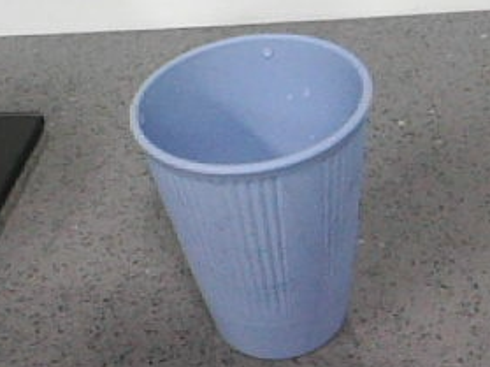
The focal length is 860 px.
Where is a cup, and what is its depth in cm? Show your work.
Location: (248, 122)
Edge pixels: (227, 341), (258, 36)
Size in the image = √((258 - 227)² + (341 - 36)²) = 307 px
True size ≈ 11.8 cm
Distance = focal length · true size / size in the image = 860 · 11.8 / 307 = 33.1 cm
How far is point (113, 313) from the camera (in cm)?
37.3
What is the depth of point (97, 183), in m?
0.444
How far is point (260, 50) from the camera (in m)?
0.318
